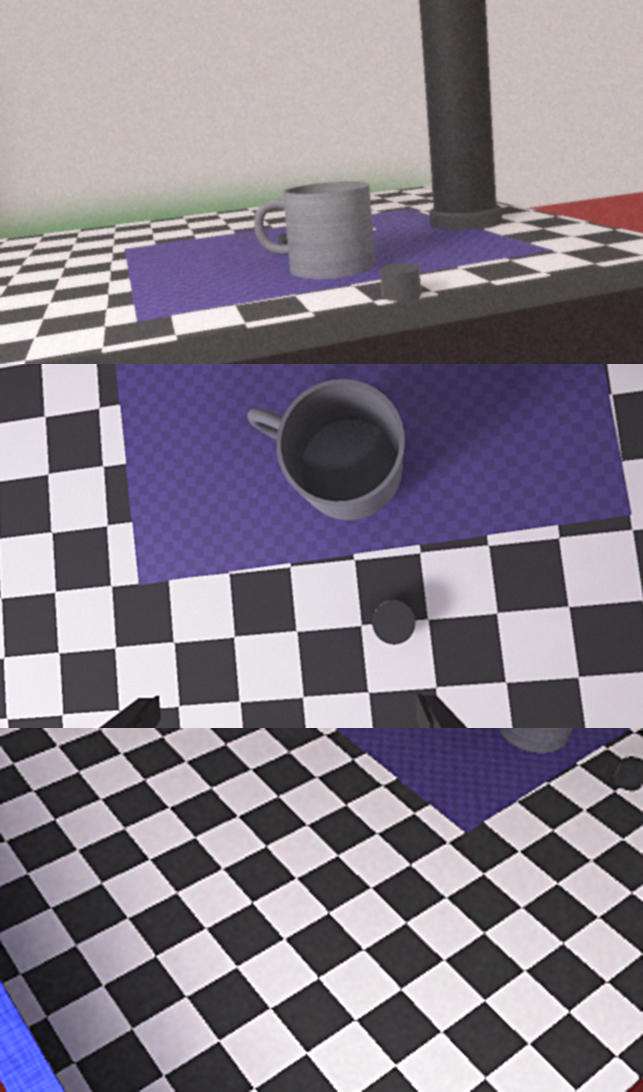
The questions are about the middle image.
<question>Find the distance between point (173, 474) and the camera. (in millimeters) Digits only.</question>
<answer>434</answer>
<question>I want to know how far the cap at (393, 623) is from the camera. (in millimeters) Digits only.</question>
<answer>376</answer>
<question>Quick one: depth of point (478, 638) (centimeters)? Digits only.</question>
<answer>38.9</answer>
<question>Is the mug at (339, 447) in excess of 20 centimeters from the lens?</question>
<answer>yes</answer>
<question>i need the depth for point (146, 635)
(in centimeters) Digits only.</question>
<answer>42.9</answer>
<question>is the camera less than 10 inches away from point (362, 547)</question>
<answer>no</answer>
